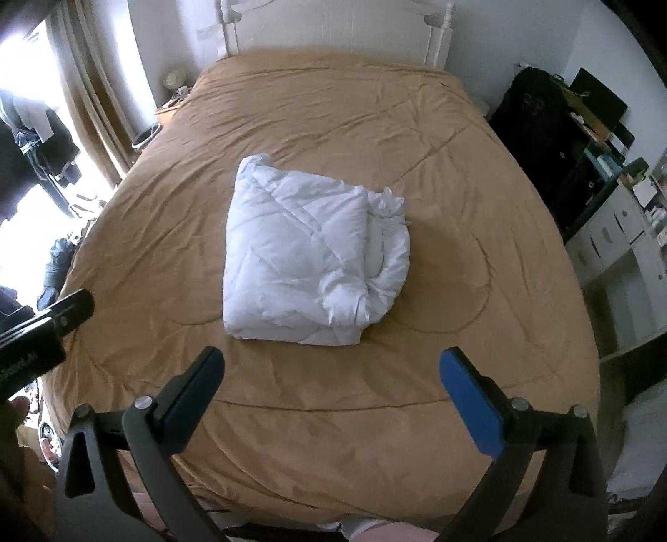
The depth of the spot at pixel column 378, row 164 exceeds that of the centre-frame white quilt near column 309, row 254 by 25.7 cm.
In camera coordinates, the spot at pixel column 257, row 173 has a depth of 48.6 cm.
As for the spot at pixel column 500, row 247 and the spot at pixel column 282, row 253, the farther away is the spot at pixel column 500, row 247.
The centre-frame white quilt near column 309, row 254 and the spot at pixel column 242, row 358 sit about 20.9 cm from each other.
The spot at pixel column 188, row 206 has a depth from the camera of 56.2 cm.
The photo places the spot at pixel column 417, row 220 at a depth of 54.4 cm.
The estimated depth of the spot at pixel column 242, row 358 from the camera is 40.4 cm.
